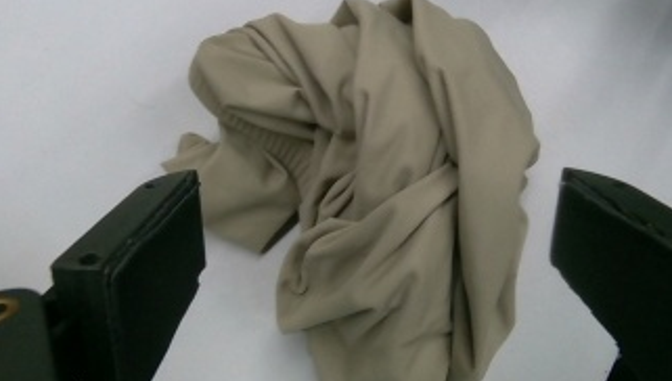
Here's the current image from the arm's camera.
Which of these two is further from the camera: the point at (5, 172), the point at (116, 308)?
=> The point at (5, 172)
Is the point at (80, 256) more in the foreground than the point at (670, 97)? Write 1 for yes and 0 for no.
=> 1
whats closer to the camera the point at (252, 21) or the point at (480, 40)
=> The point at (480, 40)
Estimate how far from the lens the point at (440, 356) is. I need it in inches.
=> About 7.5 inches
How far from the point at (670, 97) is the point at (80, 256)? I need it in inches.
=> About 14.8 inches
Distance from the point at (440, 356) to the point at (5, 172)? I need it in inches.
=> About 10.7 inches
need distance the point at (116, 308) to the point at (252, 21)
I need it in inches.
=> About 8.2 inches
